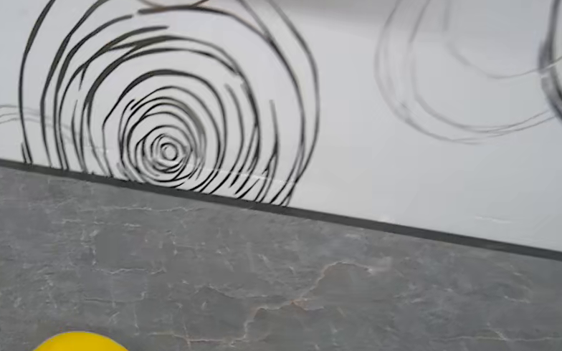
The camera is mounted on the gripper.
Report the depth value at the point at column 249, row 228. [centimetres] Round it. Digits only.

50

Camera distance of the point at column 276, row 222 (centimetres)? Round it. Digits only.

51

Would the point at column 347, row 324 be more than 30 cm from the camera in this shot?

Yes

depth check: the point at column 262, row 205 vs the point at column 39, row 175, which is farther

point at column 262, row 205

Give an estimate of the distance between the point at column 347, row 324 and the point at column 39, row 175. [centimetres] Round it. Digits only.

33

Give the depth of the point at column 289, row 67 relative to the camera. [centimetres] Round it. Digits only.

51

